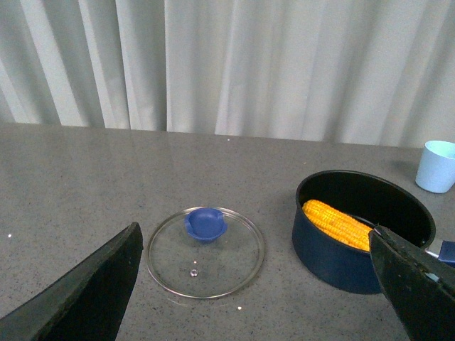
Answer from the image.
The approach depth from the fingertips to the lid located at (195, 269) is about 0.19 meters.
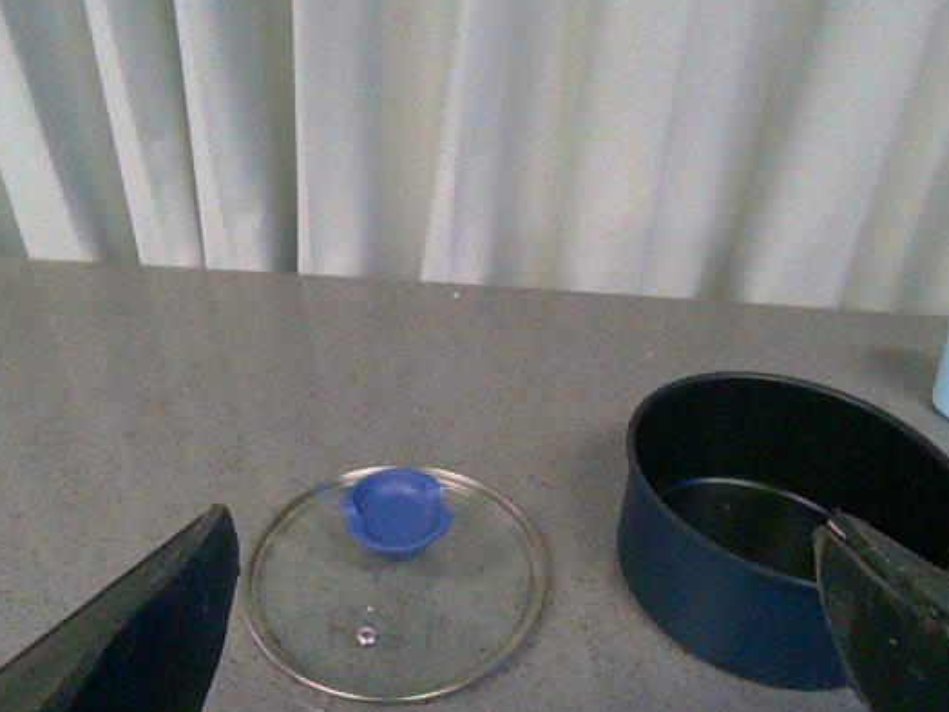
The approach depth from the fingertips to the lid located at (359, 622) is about 0.19 meters.
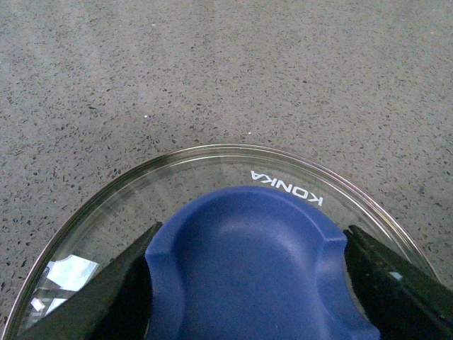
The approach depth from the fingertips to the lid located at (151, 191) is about 0.04 meters.
